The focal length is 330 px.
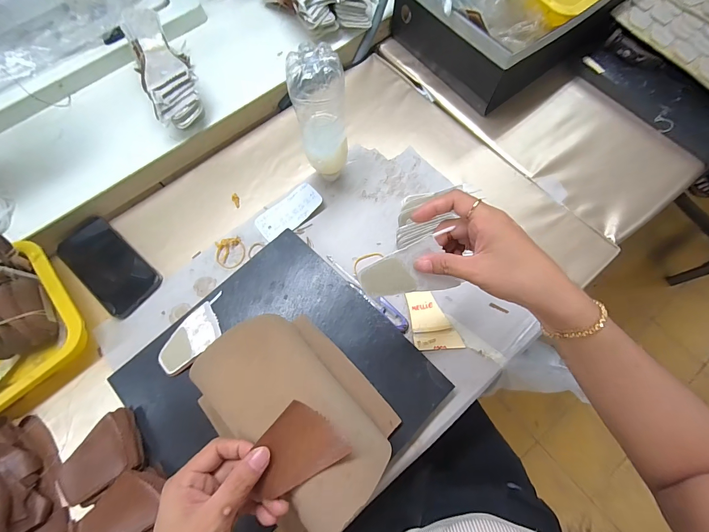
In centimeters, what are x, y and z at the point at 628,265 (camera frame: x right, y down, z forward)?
(92.8, -0.1, 113.2)

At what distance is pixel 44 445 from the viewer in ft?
1.357

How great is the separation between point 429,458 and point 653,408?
275 millimetres

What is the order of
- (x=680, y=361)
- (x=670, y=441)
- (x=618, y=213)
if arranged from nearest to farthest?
(x=670, y=441), (x=618, y=213), (x=680, y=361)

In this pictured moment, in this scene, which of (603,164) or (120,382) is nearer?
(120,382)

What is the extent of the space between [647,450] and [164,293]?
559mm

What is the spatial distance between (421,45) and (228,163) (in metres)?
0.392

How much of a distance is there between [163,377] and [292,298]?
18.5 centimetres

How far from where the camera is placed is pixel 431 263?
0.298 m

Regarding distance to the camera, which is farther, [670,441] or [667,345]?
[667,345]

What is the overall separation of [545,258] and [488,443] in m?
0.426

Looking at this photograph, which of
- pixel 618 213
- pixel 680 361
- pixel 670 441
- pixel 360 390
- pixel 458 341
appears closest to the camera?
pixel 670 441

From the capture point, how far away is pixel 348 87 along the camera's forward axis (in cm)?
59.1

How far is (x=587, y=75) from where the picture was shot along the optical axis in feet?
1.866

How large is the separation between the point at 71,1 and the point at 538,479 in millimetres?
1581

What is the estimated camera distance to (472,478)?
49.9cm

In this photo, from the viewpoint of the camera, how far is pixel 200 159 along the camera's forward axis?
56.0 cm

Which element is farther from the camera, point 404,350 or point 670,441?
point 404,350

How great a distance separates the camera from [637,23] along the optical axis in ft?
1.745

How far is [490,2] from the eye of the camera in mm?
526

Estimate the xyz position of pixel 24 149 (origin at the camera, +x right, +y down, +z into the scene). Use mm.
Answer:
(-521, -184, 528)

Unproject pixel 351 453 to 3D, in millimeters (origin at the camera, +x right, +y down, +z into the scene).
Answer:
(-2, 150, 268)

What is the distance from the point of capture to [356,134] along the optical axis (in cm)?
55.6
